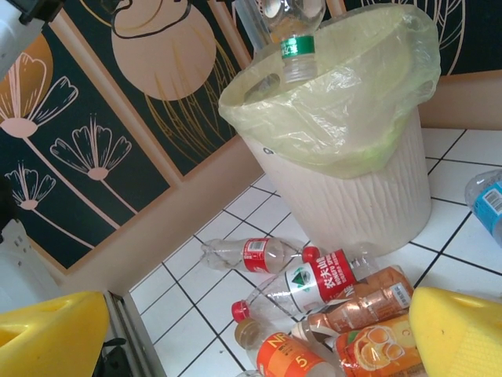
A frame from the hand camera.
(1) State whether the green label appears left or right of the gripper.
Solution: My answer: right.
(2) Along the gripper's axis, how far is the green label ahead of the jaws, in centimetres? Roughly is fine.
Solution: Still 32 cm.
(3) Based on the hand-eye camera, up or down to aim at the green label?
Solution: Up, as the camera sees it.
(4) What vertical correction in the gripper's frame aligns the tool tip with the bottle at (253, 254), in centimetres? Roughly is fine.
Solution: Move the gripper 26 cm down.
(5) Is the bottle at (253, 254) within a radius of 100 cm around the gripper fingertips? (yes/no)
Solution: yes
